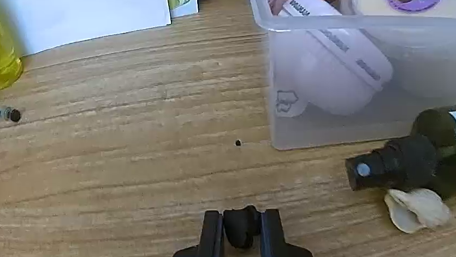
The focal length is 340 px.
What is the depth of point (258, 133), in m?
0.168
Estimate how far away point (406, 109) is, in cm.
14.4
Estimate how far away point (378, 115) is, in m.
0.145
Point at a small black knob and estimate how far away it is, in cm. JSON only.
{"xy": [242, 226], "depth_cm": 12.0}
